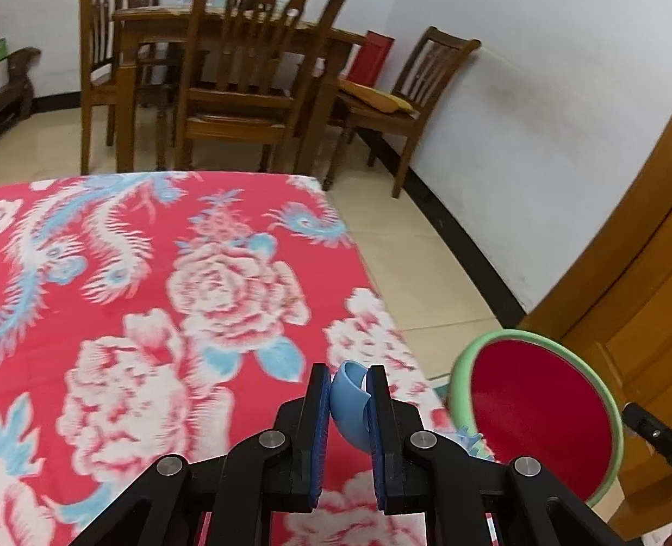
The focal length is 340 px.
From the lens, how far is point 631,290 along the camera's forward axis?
35.32 inches

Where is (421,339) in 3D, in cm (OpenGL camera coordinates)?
(28.1, -21.9, -106.4)

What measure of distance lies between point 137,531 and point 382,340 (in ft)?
0.806

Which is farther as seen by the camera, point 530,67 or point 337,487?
point 530,67

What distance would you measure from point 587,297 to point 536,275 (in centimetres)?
21.9

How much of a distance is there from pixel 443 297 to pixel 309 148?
30.50 inches

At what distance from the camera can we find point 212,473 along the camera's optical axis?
0.216 feet

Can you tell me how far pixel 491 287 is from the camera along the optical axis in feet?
4.235

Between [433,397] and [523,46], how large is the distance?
4.844ft

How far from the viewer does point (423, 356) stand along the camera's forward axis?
1.017m

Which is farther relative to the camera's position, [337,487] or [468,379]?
[468,379]

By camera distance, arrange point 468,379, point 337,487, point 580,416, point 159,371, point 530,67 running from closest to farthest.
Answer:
point 337,487, point 159,371, point 468,379, point 580,416, point 530,67

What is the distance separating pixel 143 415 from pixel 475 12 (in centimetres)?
191.6

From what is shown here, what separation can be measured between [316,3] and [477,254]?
6.462 feet

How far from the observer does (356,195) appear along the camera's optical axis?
1.621m

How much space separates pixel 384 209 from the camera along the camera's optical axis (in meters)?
1.606

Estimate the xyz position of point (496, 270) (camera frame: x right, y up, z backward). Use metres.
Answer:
(0.661, 0.017, -1.277)

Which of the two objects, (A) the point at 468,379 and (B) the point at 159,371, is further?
(A) the point at 468,379

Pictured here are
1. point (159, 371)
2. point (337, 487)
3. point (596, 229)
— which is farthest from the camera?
point (596, 229)

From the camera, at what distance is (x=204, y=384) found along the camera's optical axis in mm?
202

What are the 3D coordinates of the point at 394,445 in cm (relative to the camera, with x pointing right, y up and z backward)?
(1.3, -4.0, -7.1)

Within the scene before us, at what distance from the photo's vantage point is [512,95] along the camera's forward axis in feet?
3.661

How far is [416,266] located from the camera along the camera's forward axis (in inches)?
53.17
